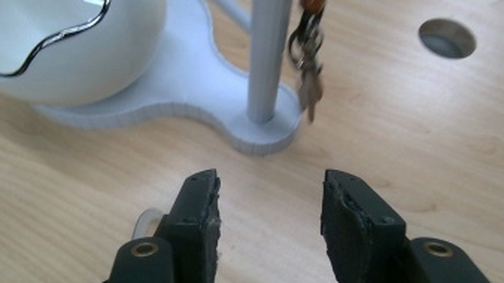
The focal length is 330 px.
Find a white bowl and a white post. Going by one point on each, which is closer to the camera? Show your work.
White bowl: at (58, 51), depth ≈ 16.4 cm
White post: at (266, 85), depth ≈ 19.9 cm
Depths: 16.4 < 19.9
Answer: white bowl
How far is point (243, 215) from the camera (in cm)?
21.5
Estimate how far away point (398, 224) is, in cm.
7.1
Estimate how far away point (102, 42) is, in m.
0.171
